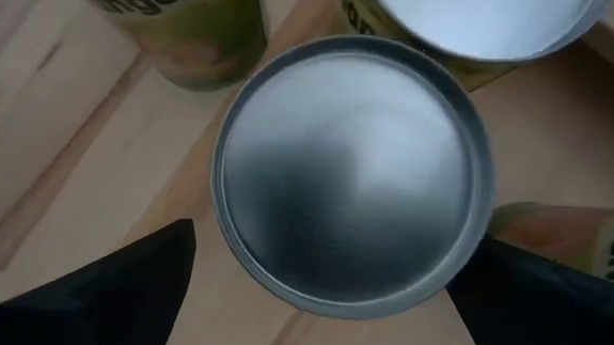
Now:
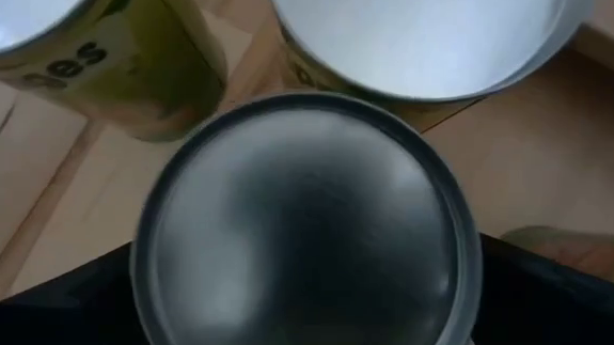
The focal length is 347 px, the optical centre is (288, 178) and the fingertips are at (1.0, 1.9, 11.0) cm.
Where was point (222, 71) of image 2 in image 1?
[266, 30]
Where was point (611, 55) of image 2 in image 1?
out of view
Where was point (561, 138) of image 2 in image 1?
[560, 129]
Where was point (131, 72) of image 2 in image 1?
[212, 10]
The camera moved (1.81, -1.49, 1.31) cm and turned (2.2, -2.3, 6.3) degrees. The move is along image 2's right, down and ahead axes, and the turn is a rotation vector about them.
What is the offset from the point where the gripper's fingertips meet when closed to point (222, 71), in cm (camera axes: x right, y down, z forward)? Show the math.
In image 1: (266, 30)
Lens distortion: small
Without the rotation = (266, 30) rotated by (-2.2, 2.3, -6.3) degrees = (265, 48)
Disparity in x = 265 − 222 = 43 px
Pixels from centre = 265 − 288 = -23 px
Depth = (focal length × move right − pixels from centre × move ahead) / disparity = (347 × 1.81 − (-23) × 1.31) / 43 = (628.07 − (-30.13)) / 43 = 658.2 / 43 = 15.3 cm
Right of the camera = (x − centre x) × depth / focal length = (222 − 288) × 15.3 / 347 = -2.9 cm
Down from the camera = (y − centre y) × depth / focal length = (71 − 178) × 15.3 / 347 = -4.7 cm
From the fingertips = (right, down, depth) − fingertips = (-2.9, -4.7, 15.3) − (1.0, 1.9, 11.0) = (-3.9, -6.6, 4.3) cm
Would closing now pinch that exact spot? no
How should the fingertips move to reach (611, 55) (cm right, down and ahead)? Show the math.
In image 1: out of view, so can't triangulate
Estimated depth ≈ 11.8 cm
Right of the camera ≈ 11.1 cm
Down from the camera ≈ -4.3 cm
From the fingertips = (right, down, depth) − fingertips = (11.1, -4.3, 11.8) − (1.0, 1.9, 11.0) = (10.1, -6.2, 0.8) cm
Would closing now pinch that exact spot? no
